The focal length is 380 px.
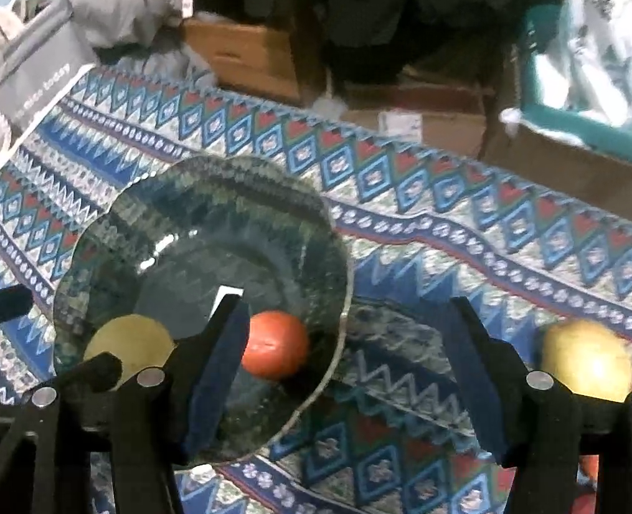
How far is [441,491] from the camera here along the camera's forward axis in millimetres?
202

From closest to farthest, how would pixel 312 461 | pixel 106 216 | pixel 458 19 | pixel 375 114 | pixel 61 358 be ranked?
pixel 312 461 → pixel 61 358 → pixel 106 216 → pixel 458 19 → pixel 375 114

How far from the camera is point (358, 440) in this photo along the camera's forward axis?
0.701 ft

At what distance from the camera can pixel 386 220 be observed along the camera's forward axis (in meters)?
0.299

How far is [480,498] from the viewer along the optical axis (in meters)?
0.200

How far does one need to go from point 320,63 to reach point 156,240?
665 millimetres

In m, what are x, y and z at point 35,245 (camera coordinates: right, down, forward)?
(-0.321, -0.002, 0.354)

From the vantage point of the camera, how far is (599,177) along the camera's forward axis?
0.399m

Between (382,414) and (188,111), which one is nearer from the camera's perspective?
(382,414)

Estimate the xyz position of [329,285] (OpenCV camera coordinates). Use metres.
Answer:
(0.009, 0.018, 0.247)

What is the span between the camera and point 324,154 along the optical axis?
333mm

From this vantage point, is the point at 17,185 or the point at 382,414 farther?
the point at 17,185

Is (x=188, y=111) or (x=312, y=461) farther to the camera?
(x=188, y=111)

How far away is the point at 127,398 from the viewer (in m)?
0.073

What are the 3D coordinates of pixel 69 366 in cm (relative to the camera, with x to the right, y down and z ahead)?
(-18.9, 8.9, 24.4)

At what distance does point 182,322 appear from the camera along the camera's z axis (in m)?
0.295

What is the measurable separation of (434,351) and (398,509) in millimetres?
107

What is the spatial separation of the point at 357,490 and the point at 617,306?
23.8 cm

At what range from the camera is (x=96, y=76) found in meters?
0.447

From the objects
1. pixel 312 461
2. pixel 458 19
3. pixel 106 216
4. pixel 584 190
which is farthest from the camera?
pixel 458 19

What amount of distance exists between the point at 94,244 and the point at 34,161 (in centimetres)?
22.8

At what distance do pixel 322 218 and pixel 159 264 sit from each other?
0.162m

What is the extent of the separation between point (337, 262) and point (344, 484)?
14.0 cm
